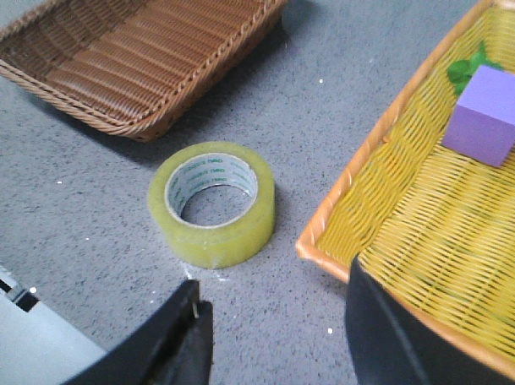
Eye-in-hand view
Prompt: The yellow basket at pixel [442, 225] is where the tape has to end up. Which way does it move, left or right?
Response: right

Prompt: Would a 0.6 metres forward shift leave the gripper's fingertips beyond the tape? Answer yes or no.
Response: yes

Prompt: can you tell me if the yellow basket at pixel [442, 225] is down or up from the tape in the picture?
Response: down

